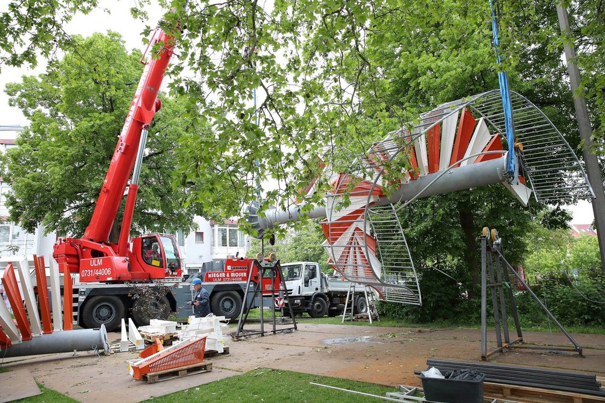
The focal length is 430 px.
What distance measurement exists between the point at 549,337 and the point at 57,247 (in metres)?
13.8

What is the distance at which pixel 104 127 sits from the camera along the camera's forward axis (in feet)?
54.6

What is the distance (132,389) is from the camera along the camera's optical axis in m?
6.30

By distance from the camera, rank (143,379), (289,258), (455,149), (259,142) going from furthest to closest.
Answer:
(289,258) → (455,149) → (143,379) → (259,142)

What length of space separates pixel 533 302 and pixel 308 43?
1026 centimetres

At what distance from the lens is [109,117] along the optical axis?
658 inches

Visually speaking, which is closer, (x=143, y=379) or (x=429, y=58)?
(x=143, y=379)

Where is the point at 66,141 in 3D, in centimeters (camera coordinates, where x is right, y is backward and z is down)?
(-912, -1664, -232)

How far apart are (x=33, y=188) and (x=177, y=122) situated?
6.12m

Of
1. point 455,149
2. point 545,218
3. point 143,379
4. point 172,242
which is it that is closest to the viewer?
point 143,379

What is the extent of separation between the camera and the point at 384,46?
10523 mm

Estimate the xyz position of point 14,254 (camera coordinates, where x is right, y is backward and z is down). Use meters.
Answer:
(-20.91, -31.27, 3.84)

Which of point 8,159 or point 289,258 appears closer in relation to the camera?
point 8,159

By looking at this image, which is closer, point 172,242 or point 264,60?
point 264,60

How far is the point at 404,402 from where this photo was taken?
4637 millimetres

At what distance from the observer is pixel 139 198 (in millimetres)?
17234

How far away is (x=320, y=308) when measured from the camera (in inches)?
707

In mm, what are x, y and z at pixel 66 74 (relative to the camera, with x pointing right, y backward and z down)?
(-4330, -7902, -2323)

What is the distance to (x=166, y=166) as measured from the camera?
18328 mm

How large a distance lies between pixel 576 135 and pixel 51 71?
12.6 meters

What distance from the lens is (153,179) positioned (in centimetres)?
1852

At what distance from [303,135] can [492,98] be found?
7525 mm

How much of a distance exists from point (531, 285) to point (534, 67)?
22.9ft
